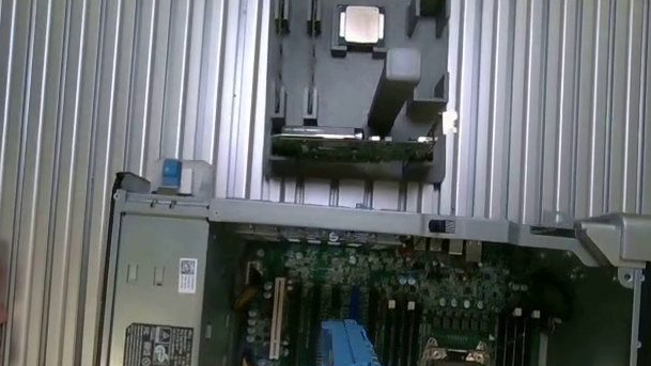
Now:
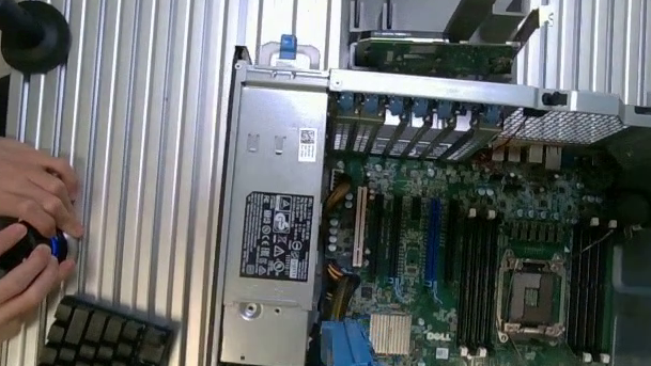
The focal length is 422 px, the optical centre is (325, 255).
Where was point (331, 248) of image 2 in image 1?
[250, 339]
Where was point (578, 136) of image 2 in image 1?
[489, 238]
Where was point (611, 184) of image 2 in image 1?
[538, 270]
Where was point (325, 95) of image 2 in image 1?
[206, 224]
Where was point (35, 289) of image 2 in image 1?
out of view
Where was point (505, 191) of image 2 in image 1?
[428, 278]
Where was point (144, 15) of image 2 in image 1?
[68, 97]
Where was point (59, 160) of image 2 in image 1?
out of view
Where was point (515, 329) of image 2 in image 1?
out of view
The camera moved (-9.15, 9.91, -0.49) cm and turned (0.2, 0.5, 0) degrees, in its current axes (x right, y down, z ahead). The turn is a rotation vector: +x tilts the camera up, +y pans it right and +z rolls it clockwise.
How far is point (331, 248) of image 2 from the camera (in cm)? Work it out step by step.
Match in image 1: (250, 339)
Lens distortion: small
With the camera's turn undone = (250, 339) rotated by (-0.2, -0.5, 0) degrees = (246, 341)
Shift in y = 341 - 248 = 93 px
Pixels from centre = 341 - 255 = 86 px
Depth = (focal length * move down - pixels from centre * move ahead) / shift = (422 * 9.91 - 86 * (-0.49)) / 93 = (4182.02 - (-42.14)) / 93 = 4224.16 / 93 = 45.4 cm
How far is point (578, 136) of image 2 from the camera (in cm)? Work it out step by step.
Match in image 1: (489, 238)
Lens distortion: small
With the camera's turn undone = (489, 238) rotated by (-0.2, -0.5, 0) degrees = (485, 240)
Shift in y = 240 - 136 = 104 px
Pixels from centre = 240 - 255 = -15 px
Depth = (focal length * move down - pixels from centre * move ahead) / shift = (422 * 9.91 - (-15) * (-0.49)) / 104 = (4182.02 - 7.35) / 104 = 4174.67 / 104 = 40.1 cm
